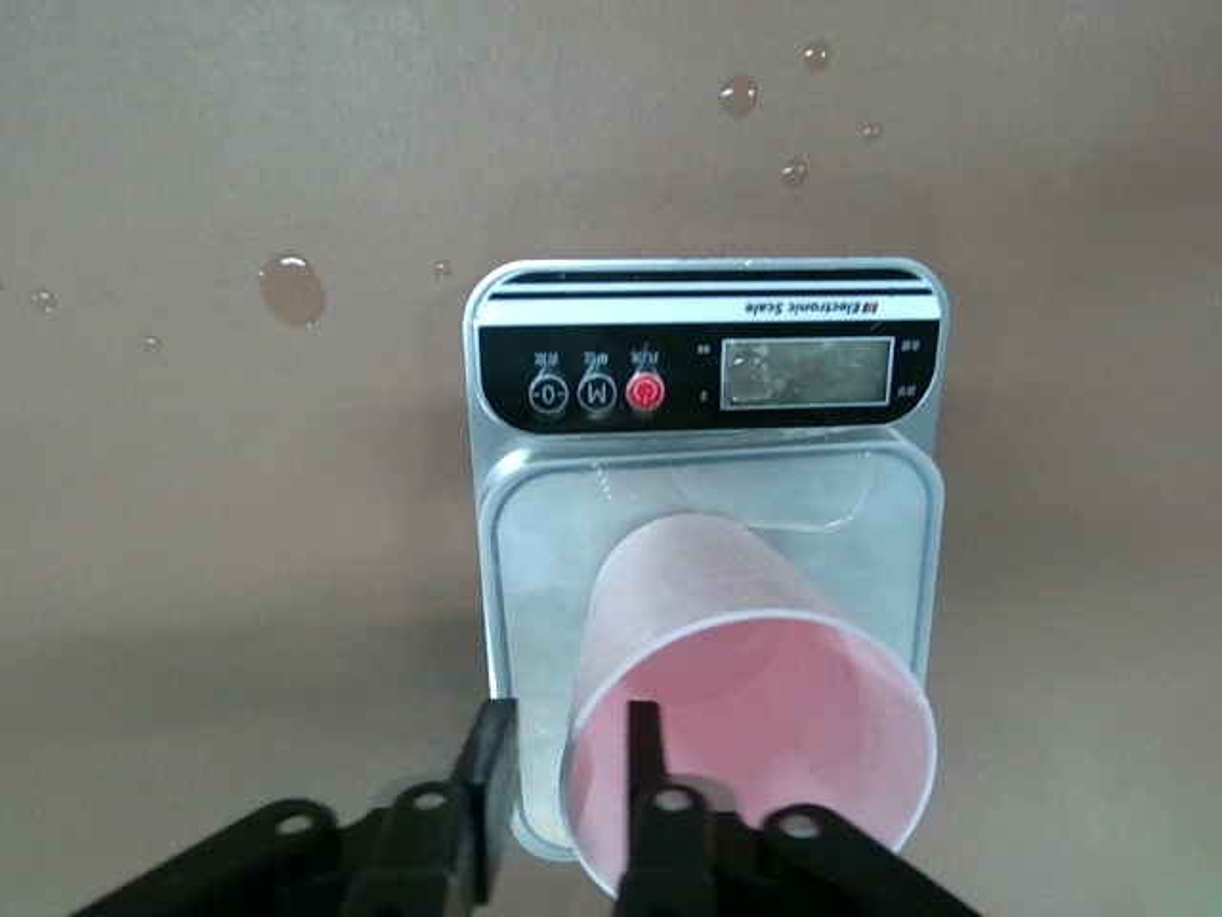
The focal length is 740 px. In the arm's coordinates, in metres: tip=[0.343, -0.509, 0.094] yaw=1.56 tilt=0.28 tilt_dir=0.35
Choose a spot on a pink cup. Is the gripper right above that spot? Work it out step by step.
Pink cup: pixel (791, 707)
Where the gripper would land: (570, 746)
Error right in the picture ≈ 0.063 m
Error up in the picture ≈ -0.022 m (measured in the arm's xy plane; from this camera angle, the point appears above the landing spot)
Picture right, in the arm's axes = (cos(yaw), sin(yaw)) = (cos(1.56), sin(1.56)) = (0.011, 1.000)
Picture up, in the arm's axes = (-sin(yaw), cos(yaw)) = (-1.000, 0.011)
Move = error right × picture right + error up × picture up = 0.063 × (0.011, 1.000) + (-0.022) × (-1.000, 0.011) = (0.023, 0.063) m
New position = tip + move = (0.343, -0.509) + (0.023, 0.063) = (0.366, -0.446) m
Length of the move = √(0.023² + 0.063²) = 0.067 m
Lined up (within 0.02 m)? 0.067 ≥ 0.02, so no
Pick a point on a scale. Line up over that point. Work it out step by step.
Scale: pixel (757, 392)
Where the gripper would land: (570, 746)
Error right in the picture ≈ 0.064 m
Error up in the picture ≈ 0.056 m
Picture right, in the arm's axes = (cos(yaw), sin(yaw)) = (cos(1.56), sin(1.56)) = (0.011, 1.000)
Picture up, in the arm's axes = (-sin(yaw), cos(yaw)) = (-1.000, 0.011)
Move = error right × picture right + error up × picture up = 0.064 × (0.011, 1.000) + 0.056 × (-1.000, 0.011) = (-0.055, 0.065) m
New position = tip + move = (0.343, -0.509) + (-0.055, 0.065) = (0.288, -0.444) m
Length of the move = √((-0.055)² + 0.065²) = 0.085 m
Already lined up (within 0.02 m)? 0.085 ≥ 0.02, so no
